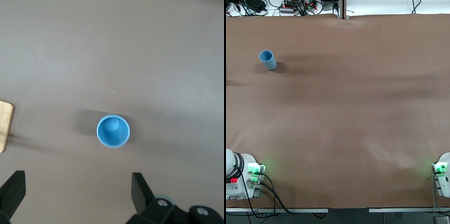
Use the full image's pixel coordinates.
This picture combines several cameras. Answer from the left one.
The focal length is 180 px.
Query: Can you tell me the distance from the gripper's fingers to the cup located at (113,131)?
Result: 37.5 cm from the fingertips.
